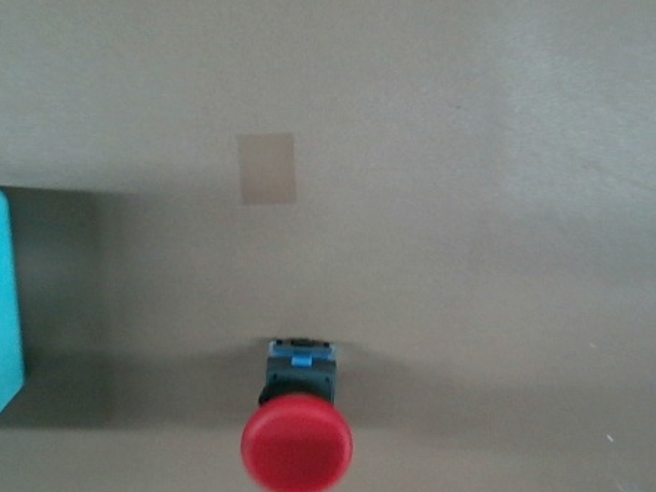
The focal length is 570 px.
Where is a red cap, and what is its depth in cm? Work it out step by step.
Pixel: (297, 439)
Edges: (260, 409), (335, 484)
Apparent size = √((335 − 260)² + (484 − 409)²) = 106 px
Actual size ≈ 3.8 cm
Depth = focal length × actual size / apparent size = 570 × 3.8 / 106 = 20.4 cm
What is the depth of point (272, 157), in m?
0.243
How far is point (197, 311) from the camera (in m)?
0.256
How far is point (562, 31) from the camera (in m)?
0.238
